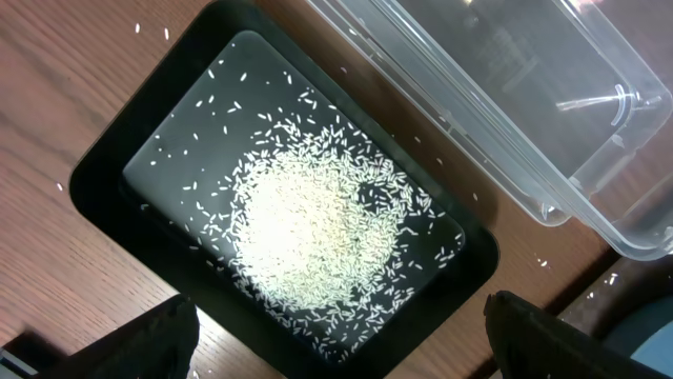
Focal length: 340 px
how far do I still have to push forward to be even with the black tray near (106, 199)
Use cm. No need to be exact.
16 centimeters.

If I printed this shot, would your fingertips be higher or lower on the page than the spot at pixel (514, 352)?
Higher.

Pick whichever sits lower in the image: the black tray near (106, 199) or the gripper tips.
The gripper tips.

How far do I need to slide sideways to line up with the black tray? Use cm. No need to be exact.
Left: 18 centimeters.

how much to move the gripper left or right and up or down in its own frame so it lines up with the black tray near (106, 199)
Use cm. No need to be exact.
Left: 18 centimeters / down: 5 centimeters.

